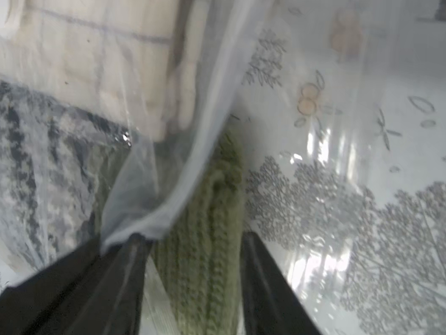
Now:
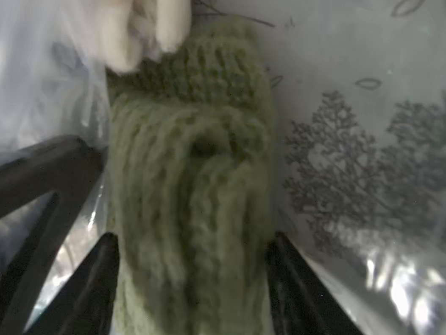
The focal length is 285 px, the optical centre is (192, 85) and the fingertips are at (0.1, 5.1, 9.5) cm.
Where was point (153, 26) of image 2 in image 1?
[177, 114]
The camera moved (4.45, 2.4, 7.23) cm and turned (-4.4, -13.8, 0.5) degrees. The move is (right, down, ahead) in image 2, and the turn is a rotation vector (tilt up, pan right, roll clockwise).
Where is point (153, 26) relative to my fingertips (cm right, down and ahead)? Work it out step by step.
Same point in image 1: (177, 114)
Lens distortion: small
Without the rotation = (177, 114) rotated by (4.4, 13.8, -0.5) degrees = (246, 92)
Disparity in x = 246 - 153 = 93 px
Pixels from centre = 246 - 192 = 54 px
Depth = (focal length * move right - pixels from centre * move ahead) / disparity = (285 * 4.45 - 54 * 7.23) / 93 = (1268.25 - 390.42) / 93 = 877.83 / 93 = 9.4 cm
Right of the camera ≈ -1.3 cm
Down from the camera ≈ -1.8 cm
Offset = (right, down, depth) - fingertips = (-1.3, -1.8, 9.4) - (0.1, 5.1, 9.5) = (-1.4, -6.9, -0.1) cm
Between the fingers? no
